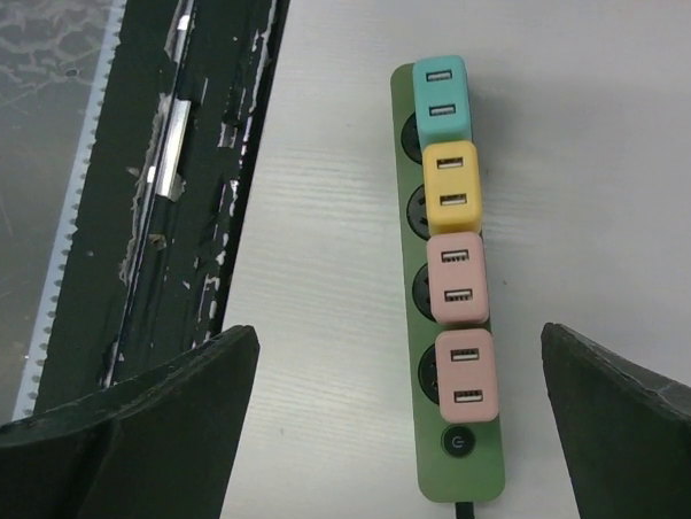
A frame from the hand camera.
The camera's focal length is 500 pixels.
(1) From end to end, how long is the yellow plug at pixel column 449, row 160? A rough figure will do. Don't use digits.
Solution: forty-two millimetres
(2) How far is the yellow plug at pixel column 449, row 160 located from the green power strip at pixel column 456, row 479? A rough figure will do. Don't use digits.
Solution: one hundred sixty-one millimetres
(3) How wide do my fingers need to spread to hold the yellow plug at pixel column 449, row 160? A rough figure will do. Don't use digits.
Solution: twenty-five millimetres
